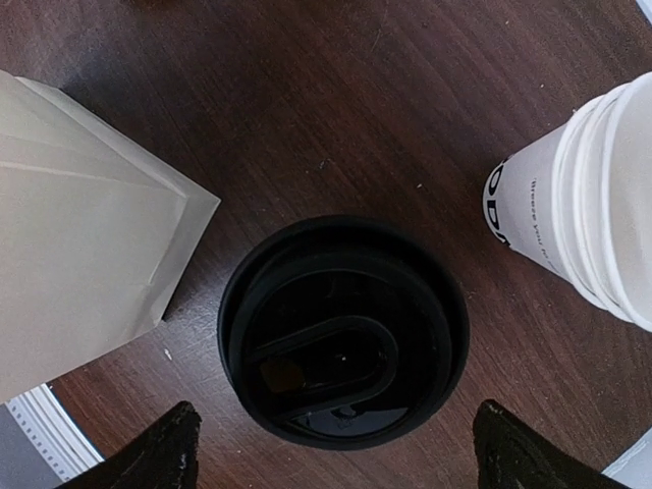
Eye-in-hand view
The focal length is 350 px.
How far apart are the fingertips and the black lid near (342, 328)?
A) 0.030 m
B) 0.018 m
A
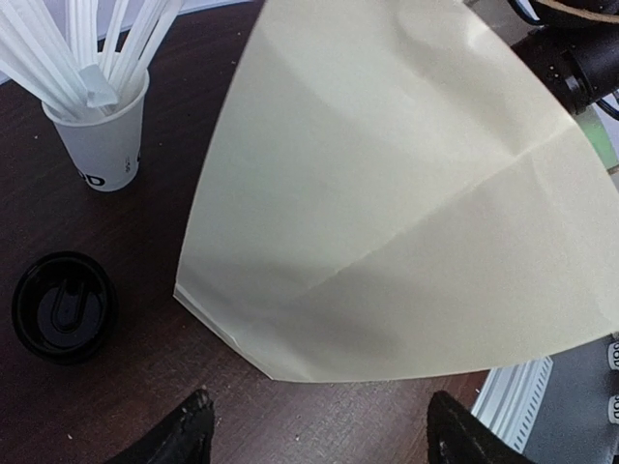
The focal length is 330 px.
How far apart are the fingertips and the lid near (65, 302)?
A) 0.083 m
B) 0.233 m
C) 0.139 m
B
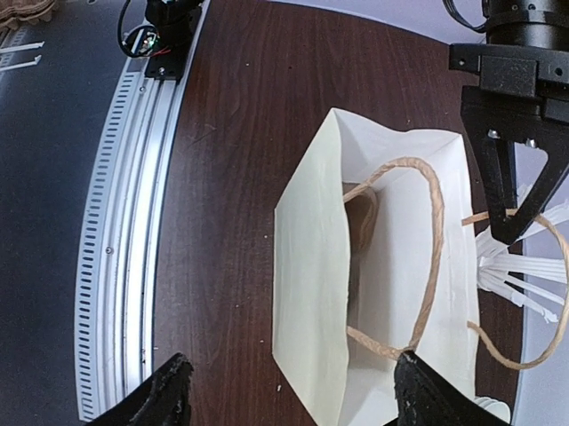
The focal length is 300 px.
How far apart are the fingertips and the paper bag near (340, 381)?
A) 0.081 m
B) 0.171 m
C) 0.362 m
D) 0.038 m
A
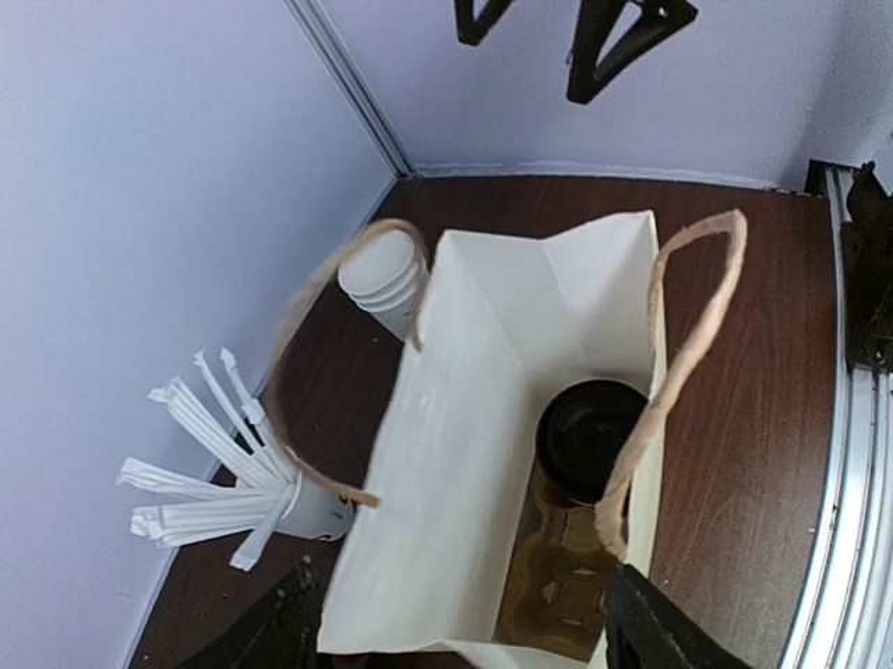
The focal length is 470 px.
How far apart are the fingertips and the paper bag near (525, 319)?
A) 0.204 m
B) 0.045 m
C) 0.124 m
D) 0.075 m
A
